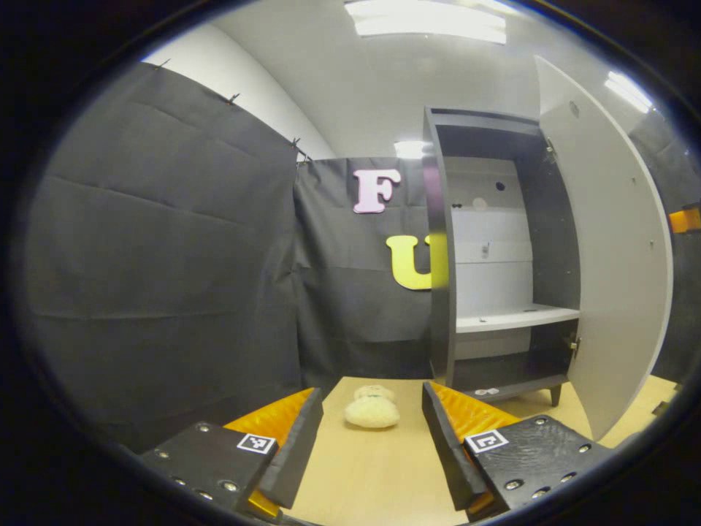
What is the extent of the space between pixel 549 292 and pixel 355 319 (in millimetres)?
940

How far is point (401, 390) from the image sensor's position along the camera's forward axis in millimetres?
764

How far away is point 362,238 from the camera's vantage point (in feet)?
4.41

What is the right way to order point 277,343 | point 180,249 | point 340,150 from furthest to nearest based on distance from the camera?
point 340,150
point 277,343
point 180,249

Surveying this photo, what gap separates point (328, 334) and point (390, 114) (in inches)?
110.49

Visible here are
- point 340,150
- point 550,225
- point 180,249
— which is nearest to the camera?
point 550,225

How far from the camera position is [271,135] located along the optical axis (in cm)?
118.3

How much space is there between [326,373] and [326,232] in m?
0.94

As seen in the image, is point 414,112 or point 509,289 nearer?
point 509,289

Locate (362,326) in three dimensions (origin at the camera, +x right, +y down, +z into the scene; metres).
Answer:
(0.062, 0.389, 1.207)

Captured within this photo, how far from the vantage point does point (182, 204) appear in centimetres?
67.2

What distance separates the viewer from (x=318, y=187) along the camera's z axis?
4.819ft

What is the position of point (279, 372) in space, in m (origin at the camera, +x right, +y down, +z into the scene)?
(-0.372, 0.631, 1.032)

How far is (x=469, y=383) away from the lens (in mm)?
502

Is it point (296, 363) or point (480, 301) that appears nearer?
point (480, 301)

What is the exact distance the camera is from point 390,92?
1.85 metres

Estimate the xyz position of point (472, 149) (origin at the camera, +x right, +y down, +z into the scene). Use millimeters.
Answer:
(442, -481, 681)

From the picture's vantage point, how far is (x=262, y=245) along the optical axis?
43.64 inches

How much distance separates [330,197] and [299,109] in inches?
69.46

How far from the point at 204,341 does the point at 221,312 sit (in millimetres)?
157

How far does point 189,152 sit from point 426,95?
2.43m

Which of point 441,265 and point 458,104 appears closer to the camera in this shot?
point 441,265

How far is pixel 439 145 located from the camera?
508 millimetres
